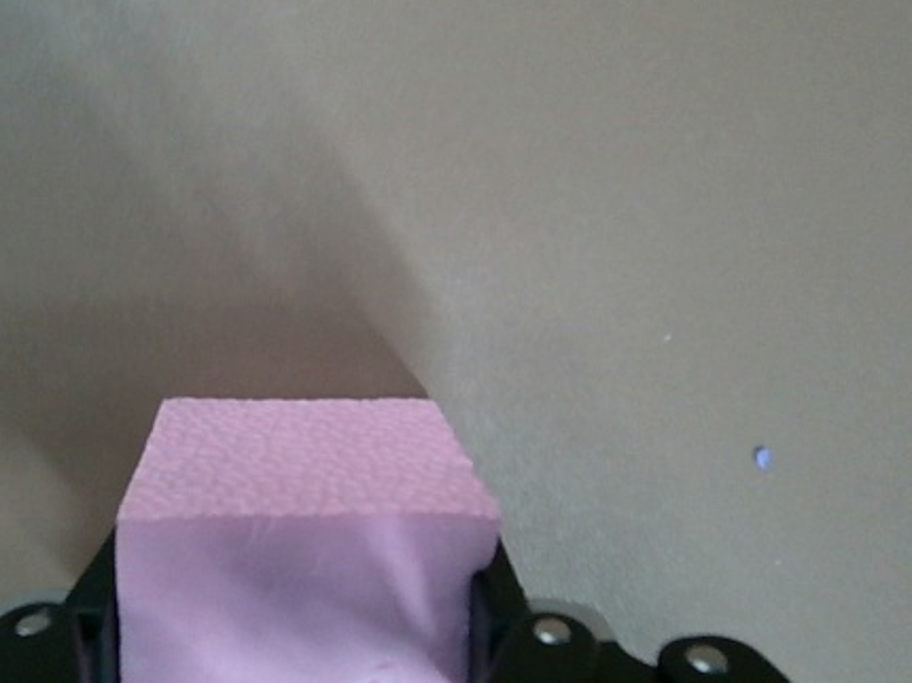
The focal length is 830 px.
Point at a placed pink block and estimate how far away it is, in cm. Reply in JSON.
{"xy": [304, 539], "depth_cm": 12.7}
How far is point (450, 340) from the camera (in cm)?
18.6
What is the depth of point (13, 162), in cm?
16.8
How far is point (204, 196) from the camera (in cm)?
17.4
